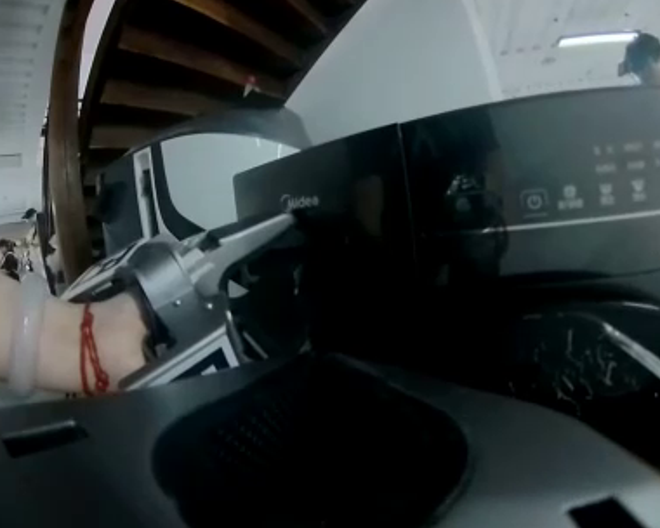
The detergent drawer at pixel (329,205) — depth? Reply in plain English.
Close to 0.7 ft.

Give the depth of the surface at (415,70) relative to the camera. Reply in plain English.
Maybe 4.2 ft.

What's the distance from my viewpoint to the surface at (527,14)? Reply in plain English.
The surface at (527,14) sits about 5.3 ft away.

